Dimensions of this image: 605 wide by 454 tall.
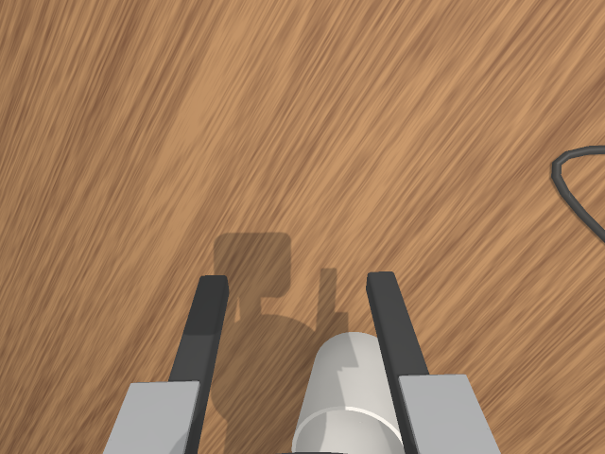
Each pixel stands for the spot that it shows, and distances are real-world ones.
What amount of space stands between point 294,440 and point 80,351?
299mm

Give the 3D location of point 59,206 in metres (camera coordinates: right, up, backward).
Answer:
(-0.259, 0.022, -0.403)

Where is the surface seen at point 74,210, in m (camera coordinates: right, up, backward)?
(-0.242, 0.018, -0.401)

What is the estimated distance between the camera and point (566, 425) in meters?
0.354

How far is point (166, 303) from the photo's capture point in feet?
1.330

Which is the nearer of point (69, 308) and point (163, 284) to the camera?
point (163, 284)

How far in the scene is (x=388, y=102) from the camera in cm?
31.9

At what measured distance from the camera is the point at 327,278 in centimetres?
36.5

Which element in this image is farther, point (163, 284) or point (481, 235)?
point (163, 284)

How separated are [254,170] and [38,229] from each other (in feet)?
0.847

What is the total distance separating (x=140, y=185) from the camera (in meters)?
0.380

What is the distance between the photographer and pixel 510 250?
1.075ft

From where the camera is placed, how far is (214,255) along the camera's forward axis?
15.04 inches

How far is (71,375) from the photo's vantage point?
1.490 feet

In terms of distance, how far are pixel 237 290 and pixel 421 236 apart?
187mm

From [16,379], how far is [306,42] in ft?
1.715

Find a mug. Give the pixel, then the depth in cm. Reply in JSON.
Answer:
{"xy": [348, 388], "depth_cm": 28.9}

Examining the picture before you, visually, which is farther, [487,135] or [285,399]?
[285,399]
